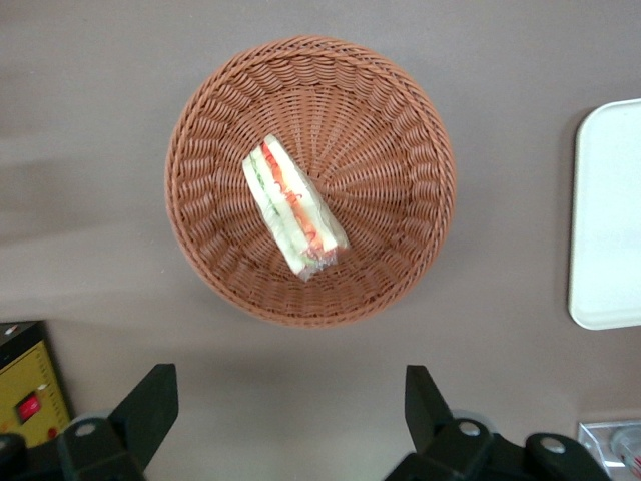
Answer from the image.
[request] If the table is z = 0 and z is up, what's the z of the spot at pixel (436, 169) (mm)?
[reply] 50
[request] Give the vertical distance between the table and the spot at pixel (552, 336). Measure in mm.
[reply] 0
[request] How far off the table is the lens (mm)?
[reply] 445
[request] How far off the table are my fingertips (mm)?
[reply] 304
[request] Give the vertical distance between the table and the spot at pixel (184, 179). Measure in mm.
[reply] 45
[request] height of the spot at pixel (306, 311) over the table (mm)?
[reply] 45
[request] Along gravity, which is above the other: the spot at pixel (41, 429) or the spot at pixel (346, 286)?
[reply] spot at pixel (41, 429)
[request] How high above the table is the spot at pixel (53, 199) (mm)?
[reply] 0
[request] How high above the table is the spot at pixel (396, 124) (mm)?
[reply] 17
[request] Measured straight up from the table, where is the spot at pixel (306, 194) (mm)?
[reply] 88
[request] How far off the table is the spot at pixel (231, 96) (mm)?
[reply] 37
